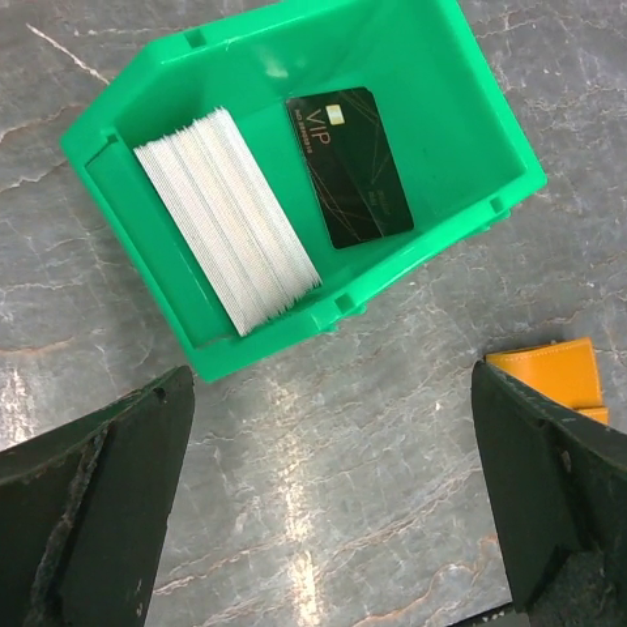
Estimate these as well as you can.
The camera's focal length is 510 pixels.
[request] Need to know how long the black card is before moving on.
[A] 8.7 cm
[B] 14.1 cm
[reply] A
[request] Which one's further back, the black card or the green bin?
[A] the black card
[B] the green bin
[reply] A
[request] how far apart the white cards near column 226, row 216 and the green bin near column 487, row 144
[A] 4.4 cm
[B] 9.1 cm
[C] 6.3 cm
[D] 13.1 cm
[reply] D
